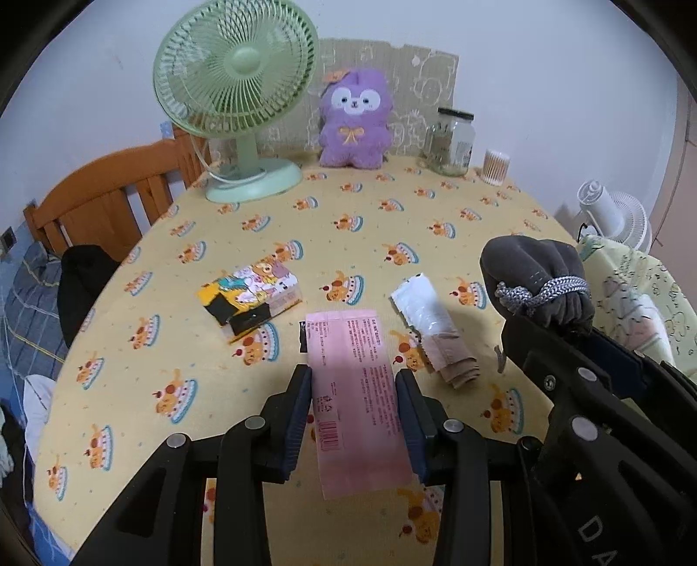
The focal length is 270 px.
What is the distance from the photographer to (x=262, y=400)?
0.163 meters

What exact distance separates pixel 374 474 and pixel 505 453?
0.055 m

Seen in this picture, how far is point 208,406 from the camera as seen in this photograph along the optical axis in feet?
0.510

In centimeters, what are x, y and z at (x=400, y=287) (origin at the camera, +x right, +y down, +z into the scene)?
(4.0, -1.4, 22.0)

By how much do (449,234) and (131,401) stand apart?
373mm

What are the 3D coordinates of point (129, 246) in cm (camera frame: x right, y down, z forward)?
(-70.3, -18.5, 61.9)

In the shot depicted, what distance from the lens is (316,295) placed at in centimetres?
23.1

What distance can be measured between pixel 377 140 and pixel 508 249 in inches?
16.96

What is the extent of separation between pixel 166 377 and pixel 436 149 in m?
0.553

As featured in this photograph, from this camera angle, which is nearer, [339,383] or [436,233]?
[339,383]

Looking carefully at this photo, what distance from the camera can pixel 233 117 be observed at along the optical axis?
252 mm

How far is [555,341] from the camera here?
7.2cm

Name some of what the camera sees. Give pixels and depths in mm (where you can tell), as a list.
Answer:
- pink flat packet [356, 392]: 116 mm
- cartoon-print tissue pack [250, 294]: 195 mm
- yellow cake-print tablecloth [374, 226]: 313 mm
- green desk fan [237, 109]: 244 mm
- grey drawstring pouch [538, 278]: 89 mm
- patterned fabric bin [640, 296]

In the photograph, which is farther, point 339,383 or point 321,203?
point 321,203

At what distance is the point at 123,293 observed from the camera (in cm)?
22.4

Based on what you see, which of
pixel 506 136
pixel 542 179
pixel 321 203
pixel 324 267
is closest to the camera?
pixel 324 267

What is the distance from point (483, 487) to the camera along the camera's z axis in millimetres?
49

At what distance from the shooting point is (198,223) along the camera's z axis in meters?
0.323
